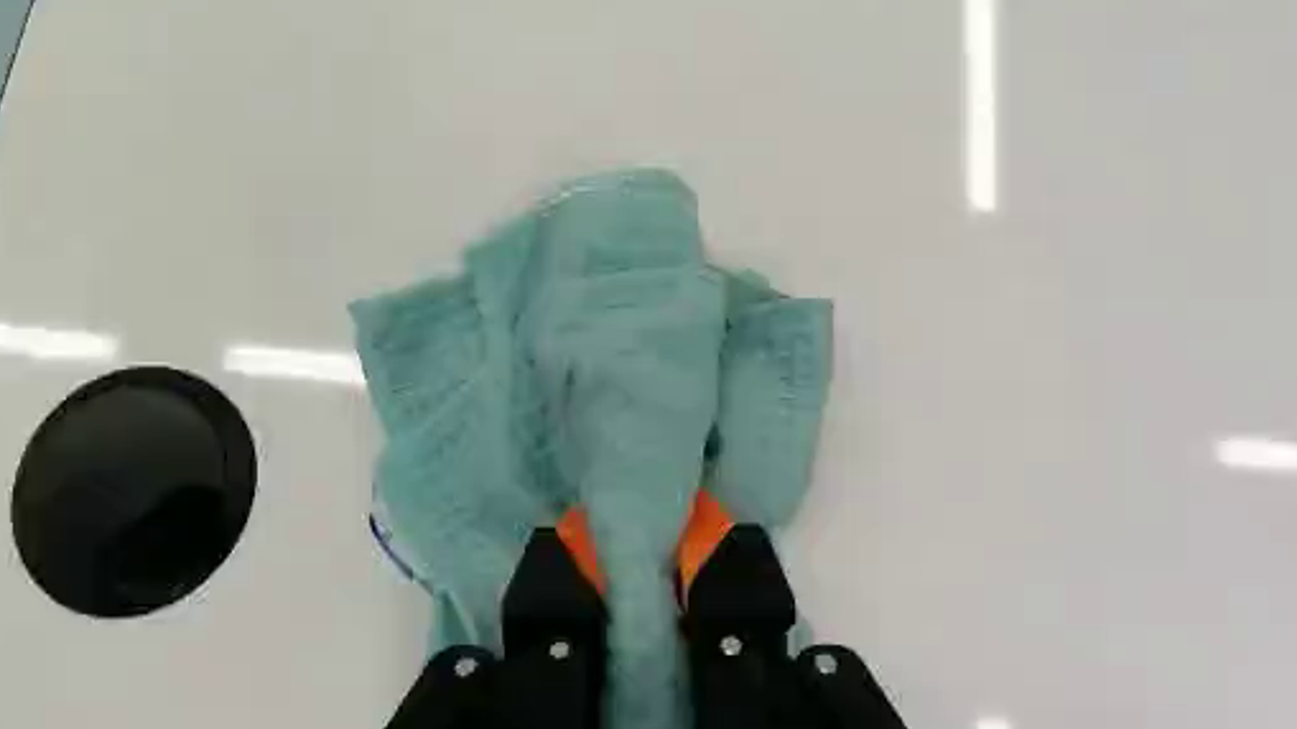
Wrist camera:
### If the image were mirrored left to right before planning, on which side, left or right, would the black round inset appear?
right

### In a 1x2 grid whose cells are indexed by increasing x, which cell contains the black round inset, column 0 or column 1?
column 0

